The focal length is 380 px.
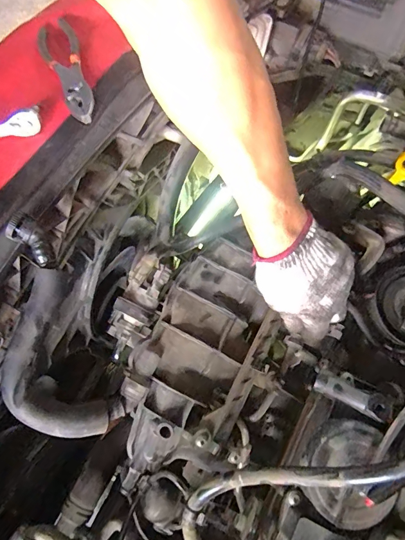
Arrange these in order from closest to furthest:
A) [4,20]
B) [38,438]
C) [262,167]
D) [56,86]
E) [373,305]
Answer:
[262,167] < [373,305] < [56,86] < [38,438] < [4,20]

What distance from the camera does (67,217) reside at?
43.0cm

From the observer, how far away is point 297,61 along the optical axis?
1.948ft

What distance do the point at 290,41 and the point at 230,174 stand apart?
365 millimetres

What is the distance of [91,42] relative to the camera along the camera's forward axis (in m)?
0.49

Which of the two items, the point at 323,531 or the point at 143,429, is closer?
the point at 323,531

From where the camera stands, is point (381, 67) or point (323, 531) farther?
point (381, 67)

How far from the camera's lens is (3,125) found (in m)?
0.41

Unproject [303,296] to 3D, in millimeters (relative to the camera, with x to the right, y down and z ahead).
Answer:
(96, 26, 361)

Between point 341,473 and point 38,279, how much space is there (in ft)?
1.01

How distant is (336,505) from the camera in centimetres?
33.1

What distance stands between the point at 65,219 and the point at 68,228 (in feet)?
0.05

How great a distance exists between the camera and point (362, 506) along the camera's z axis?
0.33 meters

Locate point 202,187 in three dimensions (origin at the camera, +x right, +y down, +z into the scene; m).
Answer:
(-0.001, -0.190, 0.870)

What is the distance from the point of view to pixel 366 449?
34.6 cm

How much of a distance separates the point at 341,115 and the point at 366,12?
174 millimetres

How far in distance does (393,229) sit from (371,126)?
0.35m

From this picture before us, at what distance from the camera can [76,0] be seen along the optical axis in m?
0.51

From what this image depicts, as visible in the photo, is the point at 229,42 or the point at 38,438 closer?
the point at 229,42

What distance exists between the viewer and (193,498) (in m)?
0.36

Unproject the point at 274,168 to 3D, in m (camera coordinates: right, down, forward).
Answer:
(0.060, -0.084, 0.317)

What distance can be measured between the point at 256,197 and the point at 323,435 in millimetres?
225

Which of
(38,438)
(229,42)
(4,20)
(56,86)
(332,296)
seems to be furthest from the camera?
(4,20)
